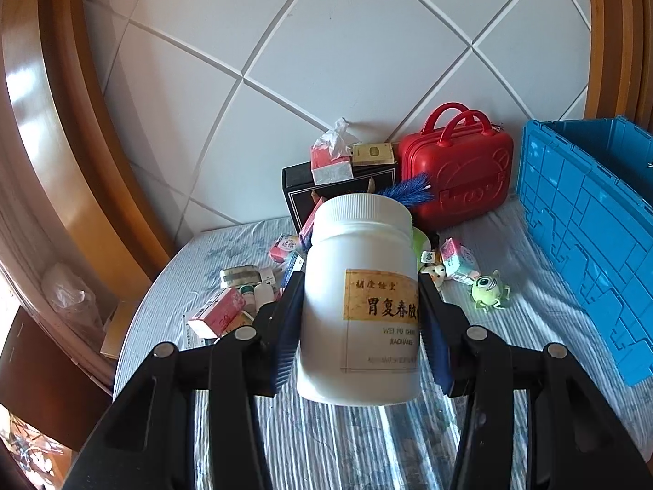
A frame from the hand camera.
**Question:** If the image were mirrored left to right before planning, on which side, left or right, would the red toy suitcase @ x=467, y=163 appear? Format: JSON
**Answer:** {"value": "left"}

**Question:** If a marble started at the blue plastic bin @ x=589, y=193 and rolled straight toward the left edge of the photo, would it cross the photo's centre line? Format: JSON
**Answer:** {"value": "yes"}

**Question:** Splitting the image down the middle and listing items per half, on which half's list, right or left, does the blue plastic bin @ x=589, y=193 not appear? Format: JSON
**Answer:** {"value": "left"}

